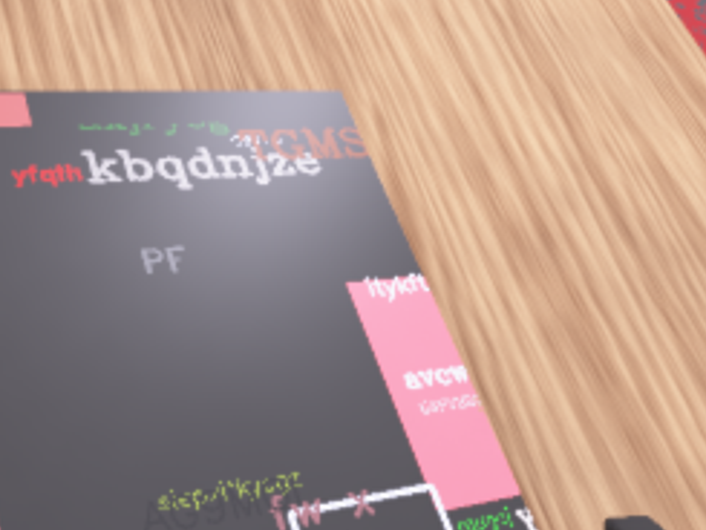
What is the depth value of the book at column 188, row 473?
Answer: Roughly 6.1 in
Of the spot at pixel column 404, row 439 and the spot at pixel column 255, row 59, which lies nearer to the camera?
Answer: The spot at pixel column 404, row 439
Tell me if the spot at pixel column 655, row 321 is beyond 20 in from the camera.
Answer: No
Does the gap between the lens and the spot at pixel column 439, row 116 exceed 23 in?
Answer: No
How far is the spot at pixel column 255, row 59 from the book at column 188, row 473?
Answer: Roughly 4.9 in
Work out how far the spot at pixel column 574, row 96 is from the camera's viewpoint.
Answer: Roughly 11.1 in
